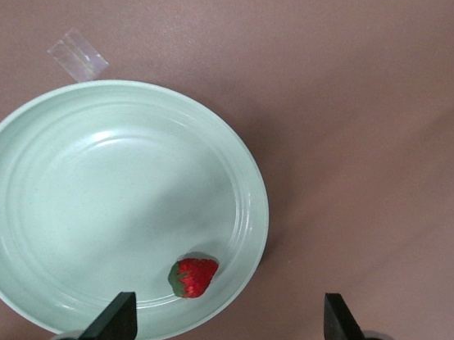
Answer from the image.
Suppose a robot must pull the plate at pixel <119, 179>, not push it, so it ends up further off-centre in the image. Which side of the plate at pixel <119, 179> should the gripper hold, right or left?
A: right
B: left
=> B
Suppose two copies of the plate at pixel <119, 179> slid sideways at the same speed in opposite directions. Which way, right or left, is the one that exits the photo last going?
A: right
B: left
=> A
